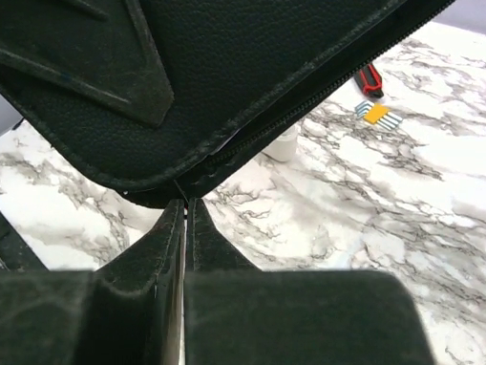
1. If the small orange-and-blue label at 378,114 were moved to the other side of the pouch at 258,24, which way would it travel in the picture, right or left?
Left.
2. Would the horizontal pixel coordinate of the centre be larger than that of the small orange-and-blue label at 378,114?
No.
3. Were both items moved onto the same ray from the camera without changing their distances, which would be the occluder, the pouch at 258,24 or the small orange-and-blue label at 378,114?
The pouch.
